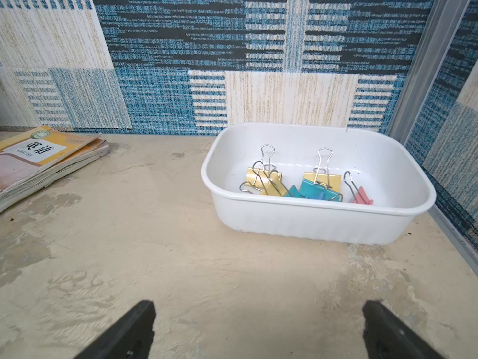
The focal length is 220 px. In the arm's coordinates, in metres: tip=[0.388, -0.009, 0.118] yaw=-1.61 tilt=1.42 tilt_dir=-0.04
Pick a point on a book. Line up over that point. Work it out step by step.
Book: pixel (2, 172)
Where the gripper would land: below the image
Error right in the image ≈ -0.377 m
Error up in the image ≈ 0.220 m
Image right, in the arm's axes = (cos(yaw), sin(yaw)) = (cos(-1.61), sin(-1.61)) = (-0.039, -0.999)
Image up, in the arm's axes = (-sin(yaw), cos(yaw)) = (0.999, -0.039)
Move = error right × image right + error up × image up = -0.377 × (-0.039, -0.999) + 0.220 × (0.999, -0.039) = (0.234, 0.368) m
New position = tip + move = (0.388, -0.009) + (0.234, 0.368) = (0.622, 0.359) m
Distance to move = √(0.234² + 0.368²) = 0.436 m
Lined up already (within 0.02 m)? 0.436 ≥ 0.02, so no
